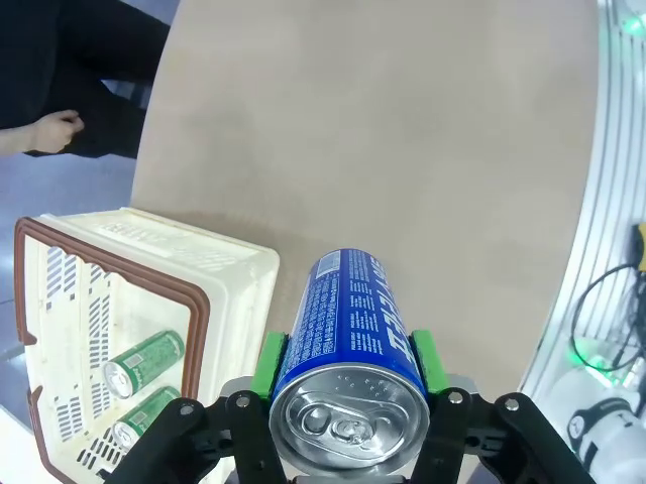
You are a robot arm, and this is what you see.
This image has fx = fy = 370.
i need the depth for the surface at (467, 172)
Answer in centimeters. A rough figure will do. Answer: Approximately 40 centimeters.
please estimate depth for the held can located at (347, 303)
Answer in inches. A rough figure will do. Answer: Depth: 5 inches.
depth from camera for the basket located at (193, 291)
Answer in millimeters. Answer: About 259 millimeters from the camera.
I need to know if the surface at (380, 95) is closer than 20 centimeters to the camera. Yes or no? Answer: no
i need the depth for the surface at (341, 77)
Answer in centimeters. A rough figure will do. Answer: That's 41 centimeters.
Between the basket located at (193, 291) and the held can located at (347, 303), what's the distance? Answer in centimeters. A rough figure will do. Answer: That's roughly 16 centimeters.
